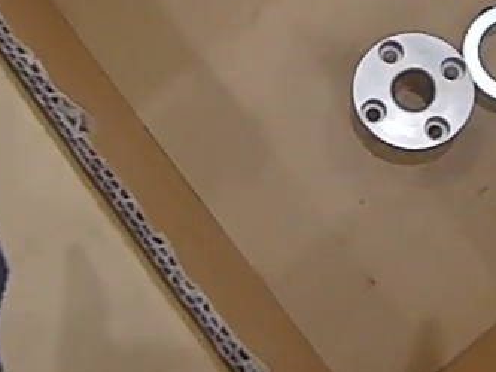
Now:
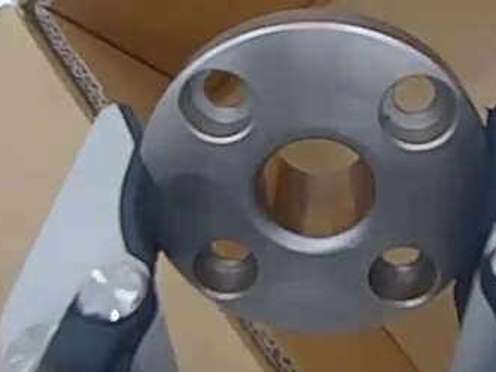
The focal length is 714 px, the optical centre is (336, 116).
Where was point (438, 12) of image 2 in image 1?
out of view
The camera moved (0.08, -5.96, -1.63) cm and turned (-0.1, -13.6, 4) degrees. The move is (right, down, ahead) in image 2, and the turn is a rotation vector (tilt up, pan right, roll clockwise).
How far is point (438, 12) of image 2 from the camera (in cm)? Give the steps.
Same point in image 1: out of view, so can't triangulate
Estimated depth ~ 38.8 cm
